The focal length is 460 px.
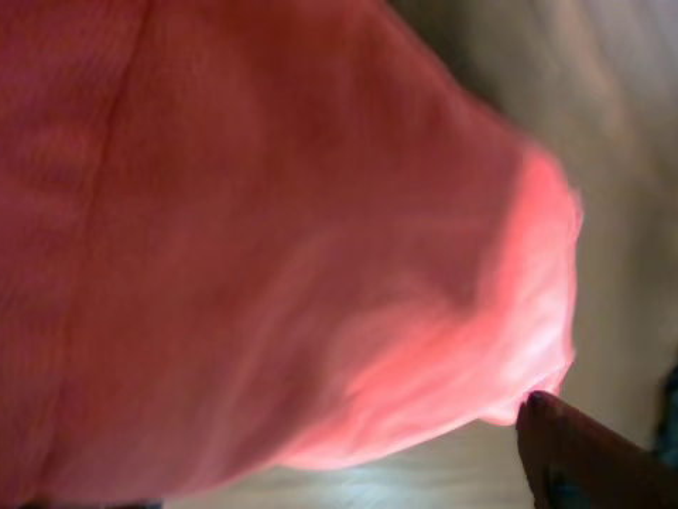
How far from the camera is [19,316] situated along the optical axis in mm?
75

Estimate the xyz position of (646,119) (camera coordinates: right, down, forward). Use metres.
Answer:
(0.134, -0.059, 0.196)

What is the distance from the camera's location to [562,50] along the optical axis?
14.4cm

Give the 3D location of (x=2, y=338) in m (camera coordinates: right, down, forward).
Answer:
(-0.054, 0.014, 0.074)

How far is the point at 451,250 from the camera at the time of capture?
127 mm

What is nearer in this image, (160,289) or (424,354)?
(160,289)

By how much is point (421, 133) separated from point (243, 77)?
47mm

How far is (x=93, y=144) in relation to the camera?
0.075 m

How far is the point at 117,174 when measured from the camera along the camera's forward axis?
3.08 inches

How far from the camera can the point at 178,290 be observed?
0.293ft

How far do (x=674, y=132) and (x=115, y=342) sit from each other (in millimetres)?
255

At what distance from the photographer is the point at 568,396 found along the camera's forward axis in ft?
0.777

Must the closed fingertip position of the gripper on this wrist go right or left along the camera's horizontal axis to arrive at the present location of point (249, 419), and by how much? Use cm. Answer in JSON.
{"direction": "left", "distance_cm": 2.1}

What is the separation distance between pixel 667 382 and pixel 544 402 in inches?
13.47

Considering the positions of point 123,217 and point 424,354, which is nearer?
point 123,217

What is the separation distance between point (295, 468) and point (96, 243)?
83 millimetres

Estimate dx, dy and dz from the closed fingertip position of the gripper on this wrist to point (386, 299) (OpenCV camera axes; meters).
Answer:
(0.012, -0.022, 0.025)

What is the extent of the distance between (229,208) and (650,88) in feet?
0.626

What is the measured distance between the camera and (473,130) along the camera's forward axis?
12.4 cm

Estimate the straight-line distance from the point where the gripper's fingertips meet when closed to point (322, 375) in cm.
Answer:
2.1

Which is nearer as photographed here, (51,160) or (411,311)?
(51,160)

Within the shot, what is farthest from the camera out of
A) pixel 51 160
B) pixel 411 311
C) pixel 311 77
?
pixel 411 311

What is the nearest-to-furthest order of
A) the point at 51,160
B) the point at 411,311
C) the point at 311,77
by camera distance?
the point at 51,160, the point at 311,77, the point at 411,311

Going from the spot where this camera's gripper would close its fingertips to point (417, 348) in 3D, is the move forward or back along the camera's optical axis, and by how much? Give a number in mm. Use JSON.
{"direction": "forward", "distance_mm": 32}

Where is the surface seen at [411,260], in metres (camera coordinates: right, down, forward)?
(0.019, 0.002, 0.122)

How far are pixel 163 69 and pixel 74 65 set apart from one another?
13mm

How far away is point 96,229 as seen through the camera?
78mm
